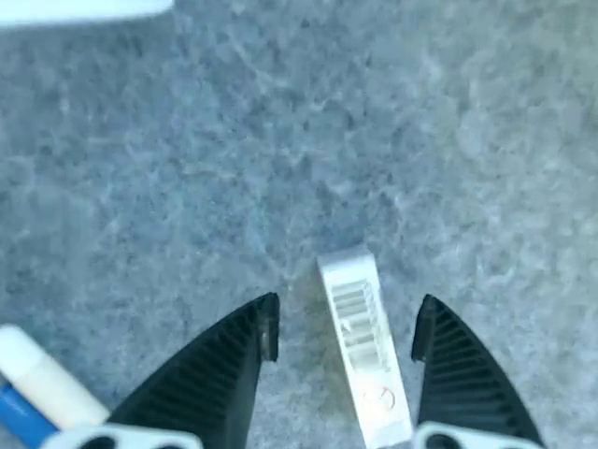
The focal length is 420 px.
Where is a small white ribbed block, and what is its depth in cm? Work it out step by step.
Location: (360, 347)
Endpoints: (341, 354), (393, 342)
Apparent span = √((393 − 341)² + (354 − 342)²) = 53 px
Physical span ≈ 1.6 cm
Distance from the camera = focal length × physical span / apparent span = 420 × 1.6 / 53 = 12.7 cm
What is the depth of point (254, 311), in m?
0.114
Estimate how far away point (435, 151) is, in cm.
12.8
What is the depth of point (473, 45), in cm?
12.3
